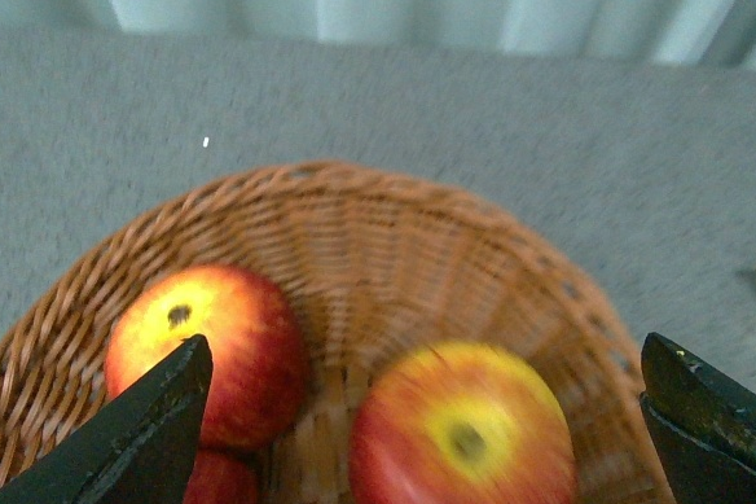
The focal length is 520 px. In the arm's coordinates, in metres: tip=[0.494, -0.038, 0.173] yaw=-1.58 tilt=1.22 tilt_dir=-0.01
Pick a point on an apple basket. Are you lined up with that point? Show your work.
Apple basket: at (390, 262)
Where the gripper would land if lowered straight down: (393, 453)
Gap right in the image ≈ 0.001 m
Gap up in the image ≈ 0.096 m
Image right, in the arm's axes = (cos(yaw), sin(yaw)) = (cos(-1.58), sin(-1.58)) = (-0.009, -1.000)
Image up, in the arm's axes = (-sin(yaw), cos(yaw)) = (1.000, -0.009)
Move = gap right · image right + gap up · image up = 0.001 · (-0.009, -1.000) + 0.096 · (1.000, -0.009) = (0.096, -0.002) m
Goal = tip + move = (0.494, -0.038) + (0.096, -0.002) = (0.590, -0.040) m
Distance to move = √(0.096² + (-0.002)²) = 0.096 m
Lined up (within 0.02 m)? 0.096 ≥ 0.02, so no
